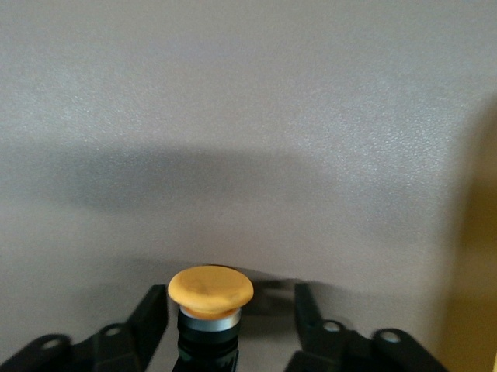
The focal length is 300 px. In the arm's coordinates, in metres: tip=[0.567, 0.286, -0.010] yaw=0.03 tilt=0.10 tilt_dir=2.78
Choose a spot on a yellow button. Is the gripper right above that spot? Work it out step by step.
Yellow button: pixel (211, 292)
Going straight down, the gripper lands at: (230, 296)
Error right in the image ≈ -0.001 m
Error up in the image ≈ 0.018 m
Image right, in the arm's axes = (cos(yaw), sin(yaw)) = (cos(0.03), sin(0.03)) = (1.000, 0.030)
Image up, in the arm's axes = (-sin(yaw), cos(yaw)) = (-0.030, 1.000)
Move = error right · image right + error up · image up = -0.001 · (1.000, 0.030) + 0.018 · (-0.030, 1.000) = (-0.002, 0.018) m
Target = tip + move = (0.567, 0.286) + (-0.002, 0.018) = (0.565, 0.304) m
Distance to move = √((-0.002)² + 0.018²) = 0.018 m
Lined up (within 0.02 m)? 0.018 < 0.02, so yes
